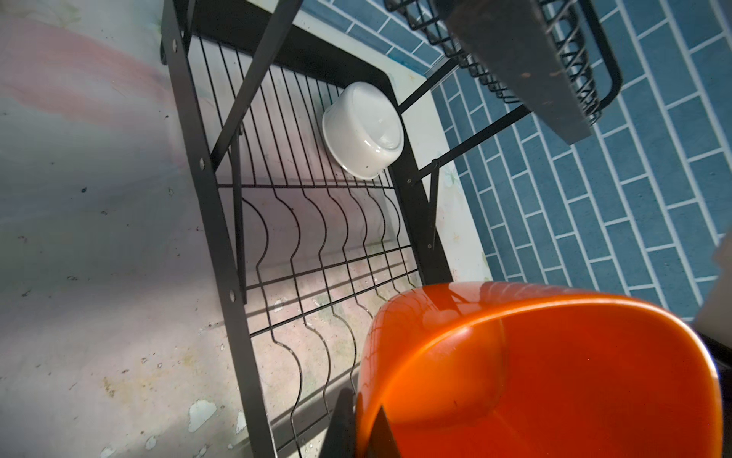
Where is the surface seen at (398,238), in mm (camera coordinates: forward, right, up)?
(403, 64, 9)

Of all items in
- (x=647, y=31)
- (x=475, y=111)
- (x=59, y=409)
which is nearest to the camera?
(x=59, y=409)

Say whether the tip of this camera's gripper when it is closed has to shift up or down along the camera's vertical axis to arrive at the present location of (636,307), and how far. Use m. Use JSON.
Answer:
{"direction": "up", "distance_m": 0.033}

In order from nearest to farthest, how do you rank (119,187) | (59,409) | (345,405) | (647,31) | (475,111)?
(345,405) → (59,409) → (119,187) → (647,31) → (475,111)

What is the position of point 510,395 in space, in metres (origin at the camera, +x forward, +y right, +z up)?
(0.148, 0.089, -0.081)

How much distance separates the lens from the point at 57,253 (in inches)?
6.80

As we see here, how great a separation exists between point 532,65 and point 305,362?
0.27 metres

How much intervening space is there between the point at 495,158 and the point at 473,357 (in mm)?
593

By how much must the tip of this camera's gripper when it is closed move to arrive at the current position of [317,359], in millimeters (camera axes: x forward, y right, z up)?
(172, -42, -60)

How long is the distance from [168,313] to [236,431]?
106mm

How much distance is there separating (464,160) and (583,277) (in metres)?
0.36

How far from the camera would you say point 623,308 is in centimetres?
7.8

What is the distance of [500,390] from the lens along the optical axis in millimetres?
152

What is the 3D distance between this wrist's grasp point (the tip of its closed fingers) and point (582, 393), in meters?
0.11

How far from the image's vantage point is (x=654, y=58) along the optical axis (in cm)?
42.4

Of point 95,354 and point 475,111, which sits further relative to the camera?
point 475,111

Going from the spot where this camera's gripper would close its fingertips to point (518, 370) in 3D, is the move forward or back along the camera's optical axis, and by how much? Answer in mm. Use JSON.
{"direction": "forward", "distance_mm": 50}

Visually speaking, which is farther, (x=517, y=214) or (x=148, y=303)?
(x=517, y=214)

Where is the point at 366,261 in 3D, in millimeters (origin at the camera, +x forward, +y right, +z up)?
(344, 12, -21)

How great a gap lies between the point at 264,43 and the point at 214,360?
215mm

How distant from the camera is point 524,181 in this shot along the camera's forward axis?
1.904ft

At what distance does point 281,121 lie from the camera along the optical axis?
1.011 feet

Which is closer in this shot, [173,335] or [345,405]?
[345,405]

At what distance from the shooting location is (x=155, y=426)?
0.18 metres

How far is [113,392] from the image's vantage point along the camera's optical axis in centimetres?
17.3

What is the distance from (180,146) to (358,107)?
0.610 ft

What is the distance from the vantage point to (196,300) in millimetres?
217
